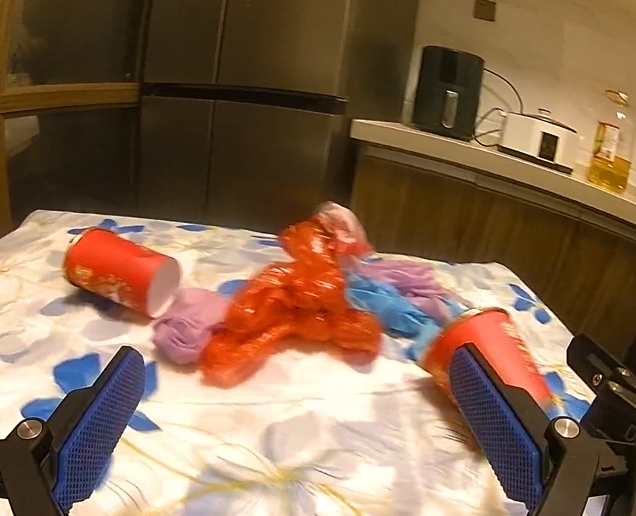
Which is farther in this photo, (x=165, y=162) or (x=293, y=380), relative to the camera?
(x=165, y=162)

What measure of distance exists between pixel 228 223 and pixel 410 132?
56.1cm

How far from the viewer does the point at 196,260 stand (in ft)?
1.286

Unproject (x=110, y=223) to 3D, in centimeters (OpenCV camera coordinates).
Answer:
(-28.4, -4.7, 45.0)

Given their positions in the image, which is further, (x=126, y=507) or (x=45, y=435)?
(x=126, y=507)

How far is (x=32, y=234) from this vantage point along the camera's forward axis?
1.270 feet

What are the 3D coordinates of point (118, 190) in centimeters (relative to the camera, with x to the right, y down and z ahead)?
(-74.7, -25.1, 123.6)

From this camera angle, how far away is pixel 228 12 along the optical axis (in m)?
0.823

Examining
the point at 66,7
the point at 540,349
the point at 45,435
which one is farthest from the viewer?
the point at 66,7

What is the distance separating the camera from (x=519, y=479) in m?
0.064

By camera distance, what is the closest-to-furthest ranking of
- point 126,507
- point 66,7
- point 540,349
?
point 126,507 → point 540,349 → point 66,7

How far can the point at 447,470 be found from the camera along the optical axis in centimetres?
19.5

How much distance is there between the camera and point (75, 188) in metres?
1.056

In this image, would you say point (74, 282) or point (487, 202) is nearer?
point (74, 282)

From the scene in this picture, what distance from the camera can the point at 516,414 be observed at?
0.246 ft

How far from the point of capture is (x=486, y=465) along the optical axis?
0.651 feet

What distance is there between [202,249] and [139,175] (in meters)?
0.923

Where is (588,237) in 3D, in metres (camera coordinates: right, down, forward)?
(0.685, -0.048, 0.752)

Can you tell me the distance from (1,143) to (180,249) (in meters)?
0.817

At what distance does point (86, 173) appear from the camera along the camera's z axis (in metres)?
1.074

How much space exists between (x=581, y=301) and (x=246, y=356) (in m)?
0.938

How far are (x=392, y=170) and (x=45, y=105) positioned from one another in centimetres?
101.1

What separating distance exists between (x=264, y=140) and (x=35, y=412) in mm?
846
